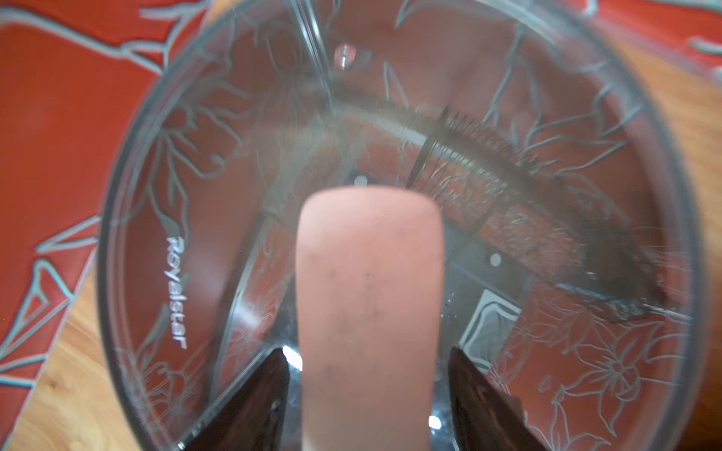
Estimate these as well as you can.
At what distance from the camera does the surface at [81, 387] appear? Around 9.6 in.
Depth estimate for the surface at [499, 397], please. Around 2.9 in.
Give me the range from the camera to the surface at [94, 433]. Around 9.5 in.
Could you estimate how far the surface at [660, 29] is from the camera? Around 8.4 in.
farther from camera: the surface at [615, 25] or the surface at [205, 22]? The surface at [205, 22].
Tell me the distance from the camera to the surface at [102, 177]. Around 10.4 in.
